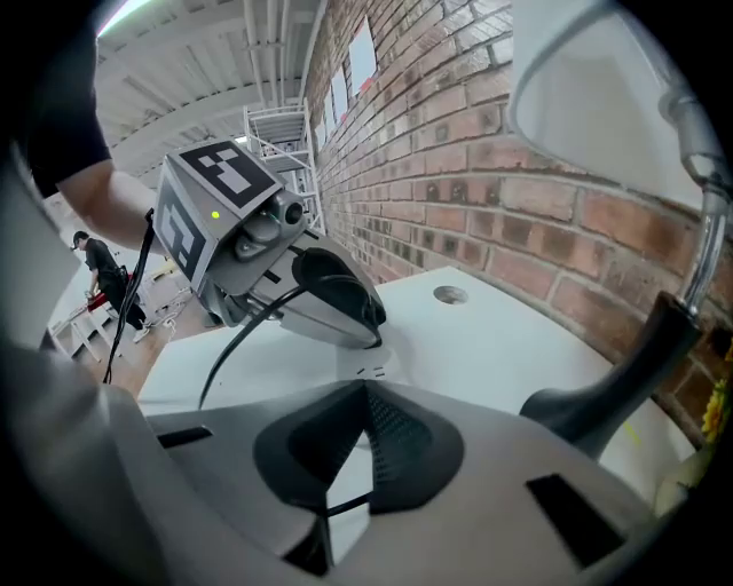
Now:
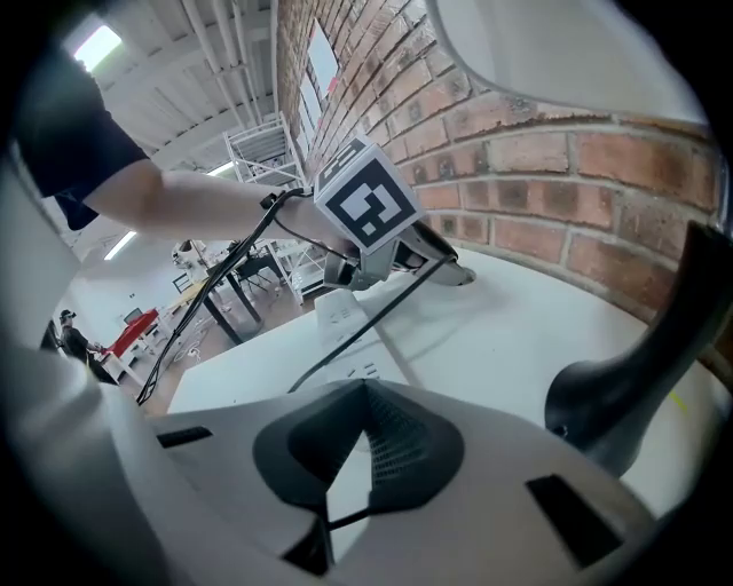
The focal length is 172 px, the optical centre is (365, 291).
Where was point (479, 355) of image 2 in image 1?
[464, 370]
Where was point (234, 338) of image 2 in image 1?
[213, 315]
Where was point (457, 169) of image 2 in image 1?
[469, 196]
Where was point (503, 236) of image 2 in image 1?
[498, 266]
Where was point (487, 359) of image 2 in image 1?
[471, 375]
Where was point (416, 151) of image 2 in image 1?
[434, 170]
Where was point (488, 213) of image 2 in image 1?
[489, 242]
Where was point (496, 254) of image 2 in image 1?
[489, 281]
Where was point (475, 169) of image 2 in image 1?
[486, 201]
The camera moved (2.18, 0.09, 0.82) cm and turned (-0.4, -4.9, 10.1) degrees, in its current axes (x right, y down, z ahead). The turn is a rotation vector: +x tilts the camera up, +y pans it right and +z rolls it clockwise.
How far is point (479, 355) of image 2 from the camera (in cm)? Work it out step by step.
Same point in image 1: (464, 370)
Lens distortion: too large to triangulate
Depth ~ 13.1 cm
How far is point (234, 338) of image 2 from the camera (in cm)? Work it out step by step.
Same point in image 1: (213, 315)
Lens distortion: too large to triangulate
Depth ~ 149.7 cm
